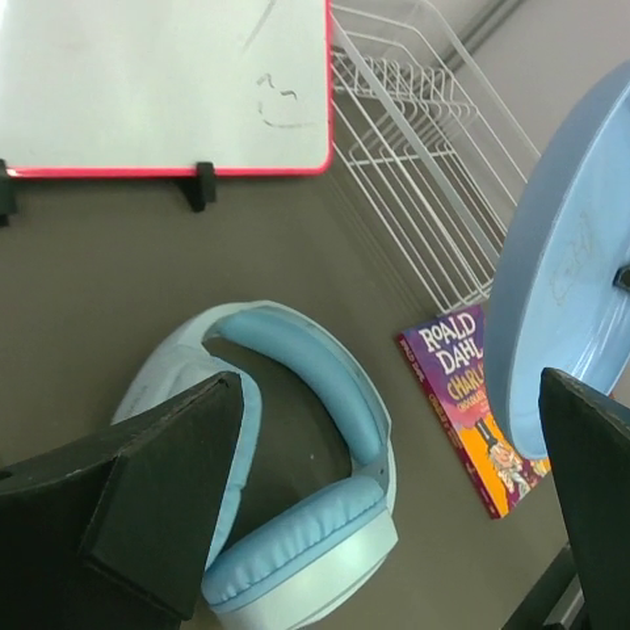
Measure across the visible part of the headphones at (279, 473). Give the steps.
Real size ≈ 17.9 cm
Endpoints: (198, 316), (345, 599)
Apparent size = √((345 - 198)² + (599 - 316)²) = 319 px
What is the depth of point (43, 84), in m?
0.31
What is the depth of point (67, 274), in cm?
32.3
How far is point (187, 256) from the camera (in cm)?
39.0
